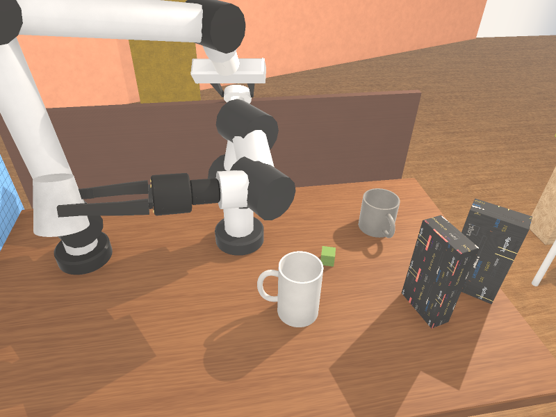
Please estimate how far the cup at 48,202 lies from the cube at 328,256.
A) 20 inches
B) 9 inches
A) 20 inches
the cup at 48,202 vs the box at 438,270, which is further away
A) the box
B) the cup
A) the box
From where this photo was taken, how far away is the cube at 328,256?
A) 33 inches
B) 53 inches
A) 33 inches
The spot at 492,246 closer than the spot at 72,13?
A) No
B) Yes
A) No
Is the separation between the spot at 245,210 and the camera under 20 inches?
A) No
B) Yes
A) No
